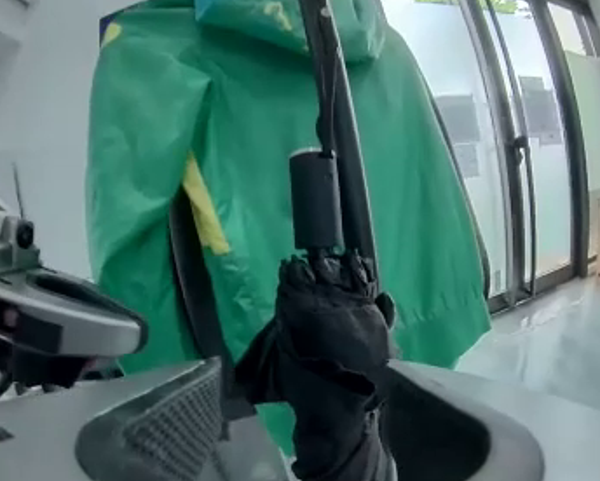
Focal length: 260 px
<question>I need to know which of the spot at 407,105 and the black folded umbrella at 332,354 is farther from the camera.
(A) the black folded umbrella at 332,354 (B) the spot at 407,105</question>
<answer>(B) the spot at 407,105</answer>
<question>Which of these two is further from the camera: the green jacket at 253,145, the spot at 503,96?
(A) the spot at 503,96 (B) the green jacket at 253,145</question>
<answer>(A) the spot at 503,96</answer>
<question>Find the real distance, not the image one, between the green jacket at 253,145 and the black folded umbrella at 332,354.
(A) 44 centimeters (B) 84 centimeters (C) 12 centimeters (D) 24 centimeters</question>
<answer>(D) 24 centimeters</answer>
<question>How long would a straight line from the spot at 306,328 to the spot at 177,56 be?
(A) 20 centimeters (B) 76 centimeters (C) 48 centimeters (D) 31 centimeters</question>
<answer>(D) 31 centimeters</answer>
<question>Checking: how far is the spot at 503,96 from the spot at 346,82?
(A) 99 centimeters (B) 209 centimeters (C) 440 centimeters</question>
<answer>(B) 209 centimeters</answer>
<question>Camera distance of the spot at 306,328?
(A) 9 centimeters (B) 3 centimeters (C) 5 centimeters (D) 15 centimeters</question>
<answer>(D) 15 centimeters</answer>
